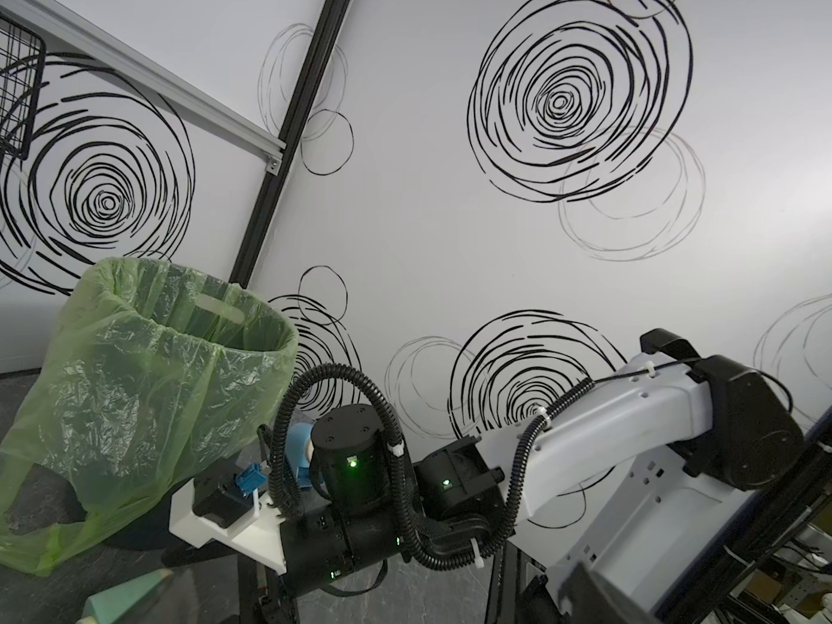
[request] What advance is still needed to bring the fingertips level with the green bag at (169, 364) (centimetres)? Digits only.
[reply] 23.0
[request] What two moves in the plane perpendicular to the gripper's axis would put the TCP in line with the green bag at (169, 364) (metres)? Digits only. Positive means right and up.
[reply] -0.171, -0.061
